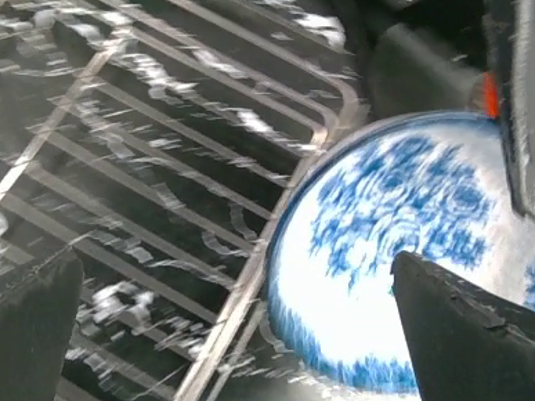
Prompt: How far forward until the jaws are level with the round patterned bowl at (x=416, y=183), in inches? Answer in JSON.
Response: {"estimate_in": 1.5}

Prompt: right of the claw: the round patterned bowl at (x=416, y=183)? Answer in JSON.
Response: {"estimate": true}

